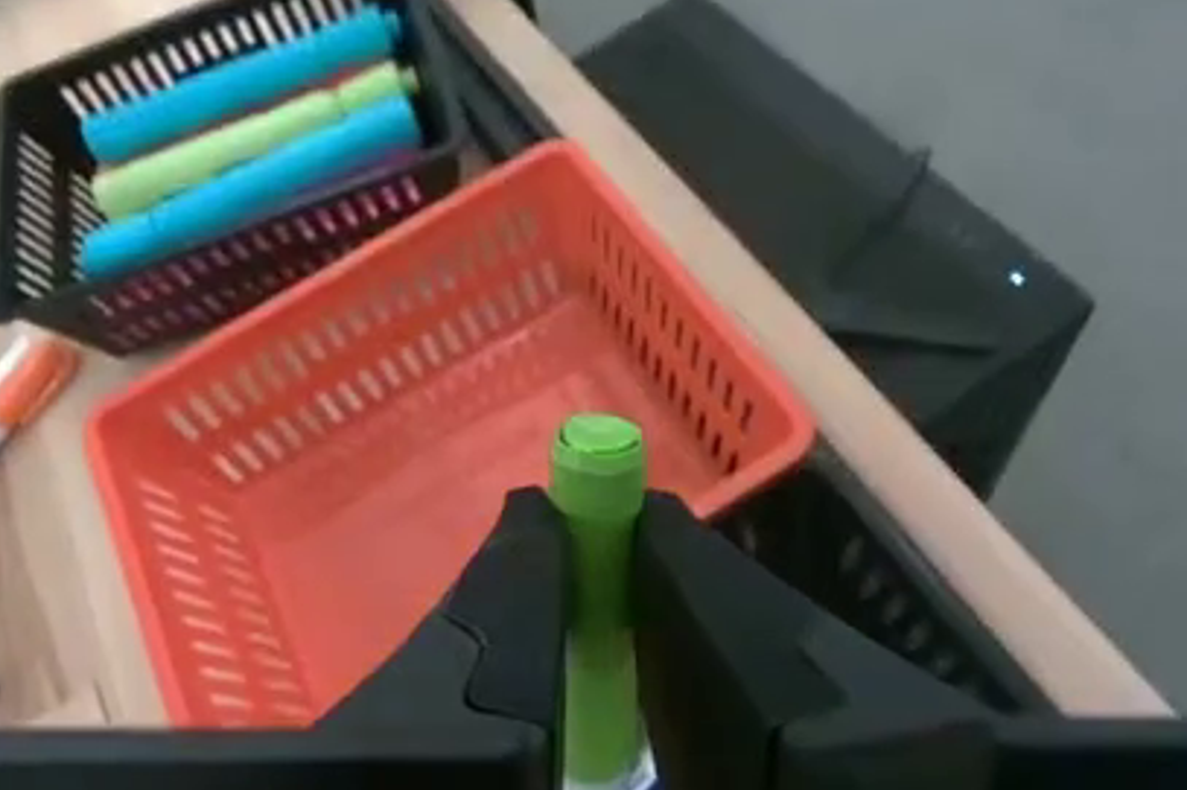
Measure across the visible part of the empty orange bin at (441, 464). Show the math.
True span: about 15.3 cm
Edge pixels: (134, 602), (700, 288)
Apparent span = sqrt((700 - 134)^2 + (602 - 288)^2) = 647 px
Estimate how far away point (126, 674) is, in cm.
27.3
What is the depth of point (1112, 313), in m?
1.15
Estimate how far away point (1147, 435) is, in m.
1.06
